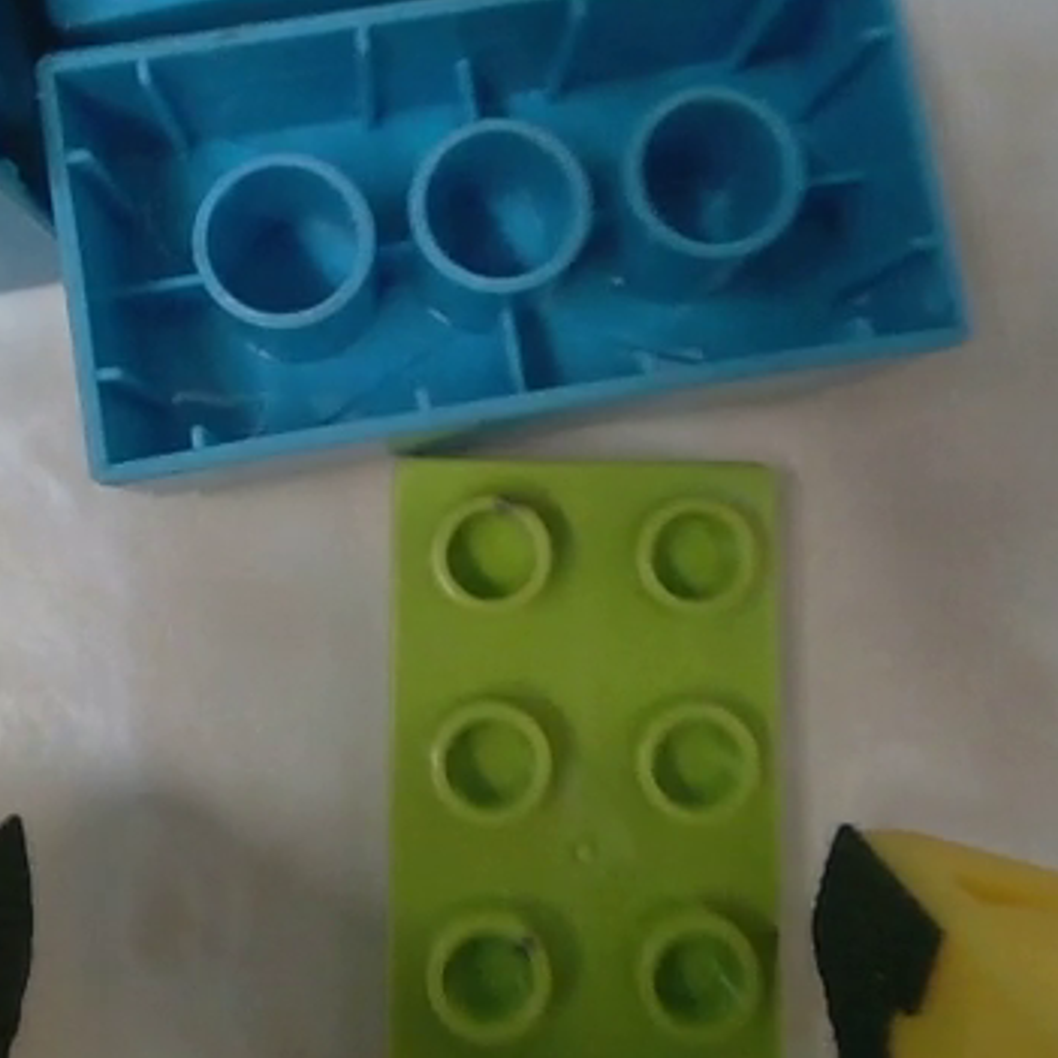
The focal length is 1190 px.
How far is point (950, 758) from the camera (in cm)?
10.4
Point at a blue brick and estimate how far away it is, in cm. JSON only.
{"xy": [495, 206], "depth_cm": 9.5}
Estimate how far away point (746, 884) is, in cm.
9.5
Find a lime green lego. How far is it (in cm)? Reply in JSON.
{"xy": [583, 610], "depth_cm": 9.7}
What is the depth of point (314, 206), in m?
0.09
